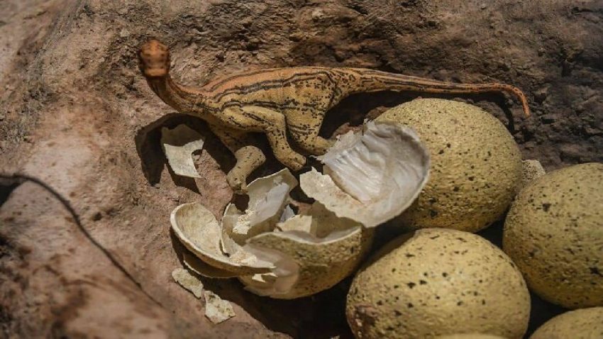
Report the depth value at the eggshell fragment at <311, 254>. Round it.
68 cm.
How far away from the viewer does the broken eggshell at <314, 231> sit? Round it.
73 cm.
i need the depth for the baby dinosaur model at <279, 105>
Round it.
81 cm.
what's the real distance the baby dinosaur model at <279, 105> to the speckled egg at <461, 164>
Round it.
19 cm.
